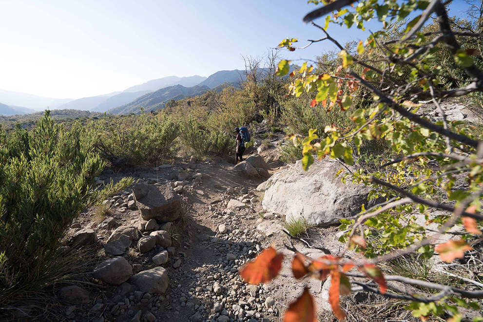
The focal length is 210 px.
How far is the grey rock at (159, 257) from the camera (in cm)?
286.9
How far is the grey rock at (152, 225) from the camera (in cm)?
337.3
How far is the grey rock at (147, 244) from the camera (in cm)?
298.8
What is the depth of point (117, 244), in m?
2.816
